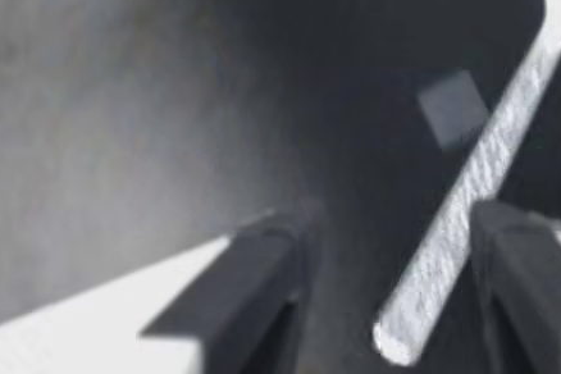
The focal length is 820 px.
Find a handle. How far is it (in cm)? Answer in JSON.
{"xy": [410, 313], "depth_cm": 27.7}
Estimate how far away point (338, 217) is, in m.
0.281
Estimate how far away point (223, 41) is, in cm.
28.7
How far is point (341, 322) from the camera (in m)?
0.282
